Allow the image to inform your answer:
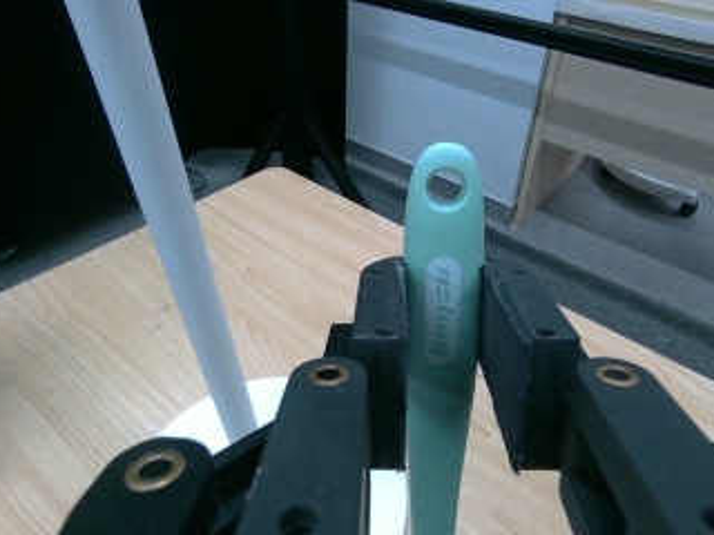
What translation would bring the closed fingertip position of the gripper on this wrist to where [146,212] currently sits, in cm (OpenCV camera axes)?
(-9.6, -2.7, 7.4)

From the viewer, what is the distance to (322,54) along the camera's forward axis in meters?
1.609

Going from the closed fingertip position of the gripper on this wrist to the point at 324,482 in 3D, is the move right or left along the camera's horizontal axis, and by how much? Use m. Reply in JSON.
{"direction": "left", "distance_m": 0.022}

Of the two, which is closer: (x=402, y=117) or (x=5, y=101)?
(x=5, y=101)

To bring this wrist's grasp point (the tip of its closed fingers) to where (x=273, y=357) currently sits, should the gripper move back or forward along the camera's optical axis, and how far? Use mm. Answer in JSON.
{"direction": "forward", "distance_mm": 357}

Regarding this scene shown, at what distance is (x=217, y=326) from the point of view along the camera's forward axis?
22.8 centimetres

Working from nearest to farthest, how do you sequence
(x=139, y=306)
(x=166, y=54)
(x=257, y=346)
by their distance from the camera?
(x=257, y=346)
(x=139, y=306)
(x=166, y=54)

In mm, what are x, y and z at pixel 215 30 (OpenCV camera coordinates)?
(-450, -762, 1594)

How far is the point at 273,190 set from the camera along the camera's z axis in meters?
0.696

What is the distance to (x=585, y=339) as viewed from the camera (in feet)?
1.538

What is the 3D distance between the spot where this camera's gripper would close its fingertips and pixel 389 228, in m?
0.514

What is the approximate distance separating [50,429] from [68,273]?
20.9 centimetres

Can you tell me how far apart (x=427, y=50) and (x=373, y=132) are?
0.400m

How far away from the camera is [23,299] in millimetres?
538

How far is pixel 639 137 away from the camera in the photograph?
1254 mm

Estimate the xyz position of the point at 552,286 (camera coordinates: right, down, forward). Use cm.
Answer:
(59.4, 5.8, 142.6)

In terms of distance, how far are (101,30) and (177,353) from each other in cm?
37.6

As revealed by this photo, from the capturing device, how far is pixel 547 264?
4.932 feet

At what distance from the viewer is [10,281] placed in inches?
57.27

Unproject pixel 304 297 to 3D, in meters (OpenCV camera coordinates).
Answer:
(-0.055, 0.032, 0.528)

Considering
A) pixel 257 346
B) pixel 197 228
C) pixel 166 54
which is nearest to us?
pixel 197 228

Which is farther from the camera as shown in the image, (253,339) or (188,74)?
(188,74)

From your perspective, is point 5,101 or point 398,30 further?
point 398,30

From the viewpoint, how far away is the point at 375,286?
9.3 cm

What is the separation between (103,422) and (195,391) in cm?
7.3

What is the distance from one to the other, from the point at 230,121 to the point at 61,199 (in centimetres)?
60.9
